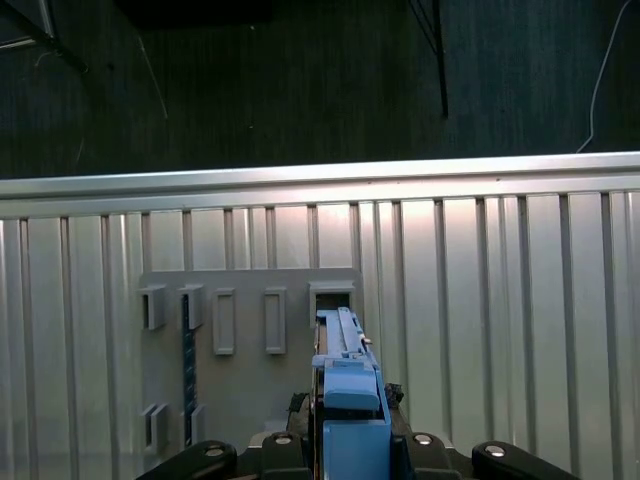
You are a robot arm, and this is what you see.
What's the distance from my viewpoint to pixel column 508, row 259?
372 millimetres.
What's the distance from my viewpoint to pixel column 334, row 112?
1194 millimetres.
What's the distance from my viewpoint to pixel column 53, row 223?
372 millimetres.
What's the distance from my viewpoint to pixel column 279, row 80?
1197 millimetres.
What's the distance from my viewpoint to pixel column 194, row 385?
360 millimetres.
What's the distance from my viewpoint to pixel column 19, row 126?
1206 millimetres.
